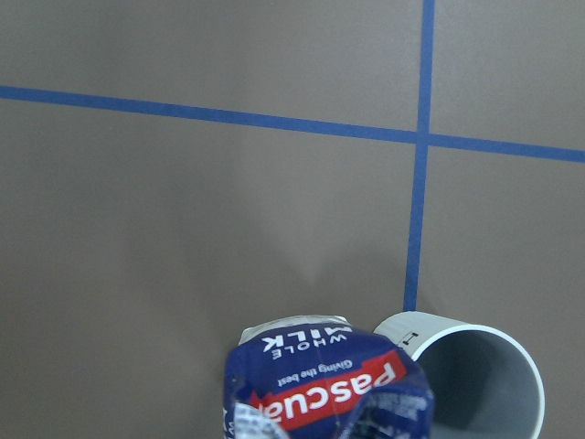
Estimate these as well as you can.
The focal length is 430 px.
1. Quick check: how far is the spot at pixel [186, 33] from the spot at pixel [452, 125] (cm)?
22.0
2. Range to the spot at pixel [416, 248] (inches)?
12.9
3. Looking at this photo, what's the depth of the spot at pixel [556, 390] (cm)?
32.5
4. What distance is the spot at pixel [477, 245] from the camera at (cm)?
33.0
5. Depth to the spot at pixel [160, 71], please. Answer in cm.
32.7
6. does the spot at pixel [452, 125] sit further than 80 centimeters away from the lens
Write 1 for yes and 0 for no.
0
